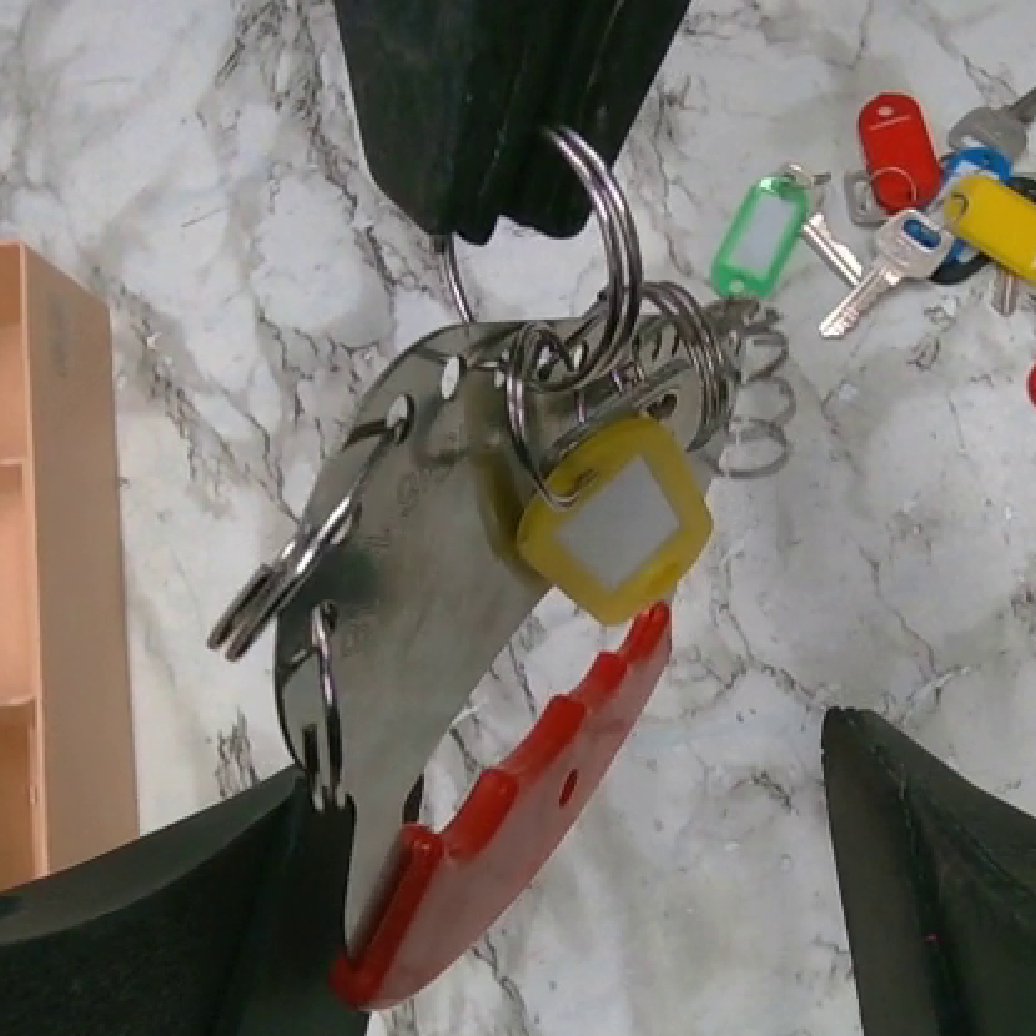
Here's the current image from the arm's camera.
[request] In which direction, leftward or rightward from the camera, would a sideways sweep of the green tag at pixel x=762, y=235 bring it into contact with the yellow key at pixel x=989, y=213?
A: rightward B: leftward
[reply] A
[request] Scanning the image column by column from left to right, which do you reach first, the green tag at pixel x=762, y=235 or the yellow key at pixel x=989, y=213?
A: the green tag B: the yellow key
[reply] A
